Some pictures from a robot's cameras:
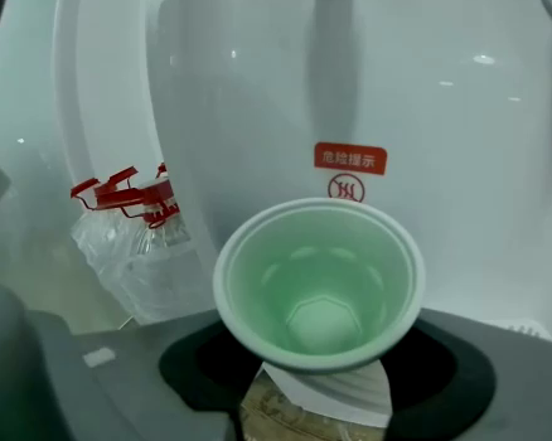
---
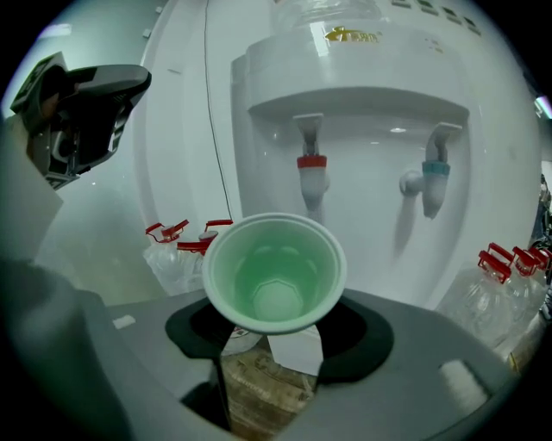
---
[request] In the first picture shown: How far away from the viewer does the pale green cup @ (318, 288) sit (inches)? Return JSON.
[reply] {"value_in": 3.8}
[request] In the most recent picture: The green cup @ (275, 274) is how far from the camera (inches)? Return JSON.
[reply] {"value_in": 4.1}
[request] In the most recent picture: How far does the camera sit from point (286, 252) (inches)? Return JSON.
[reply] {"value_in": 4.0}
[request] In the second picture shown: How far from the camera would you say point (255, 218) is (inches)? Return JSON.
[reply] {"value_in": 3.7}
